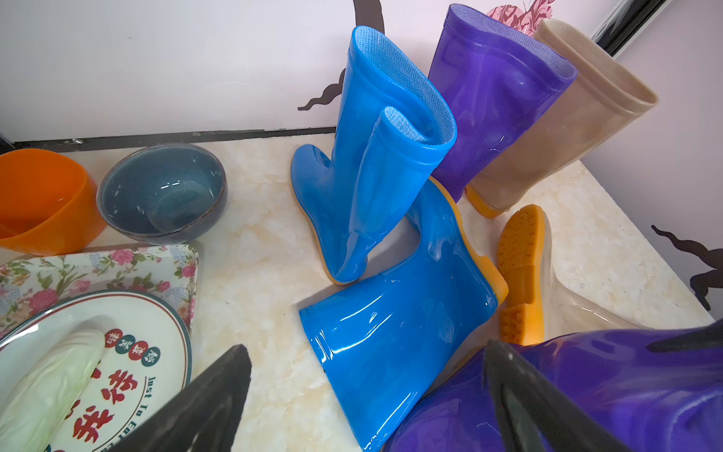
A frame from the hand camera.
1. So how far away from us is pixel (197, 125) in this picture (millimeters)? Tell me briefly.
Looks like 468 mm.
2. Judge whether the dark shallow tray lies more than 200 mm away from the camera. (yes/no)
There isn't a dark shallow tray in this view.
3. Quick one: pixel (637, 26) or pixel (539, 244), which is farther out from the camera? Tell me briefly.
Pixel (637, 26) is the farther one.
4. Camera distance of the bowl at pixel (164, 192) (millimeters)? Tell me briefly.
The depth is 366 mm.
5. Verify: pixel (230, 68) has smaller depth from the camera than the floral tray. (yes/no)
No
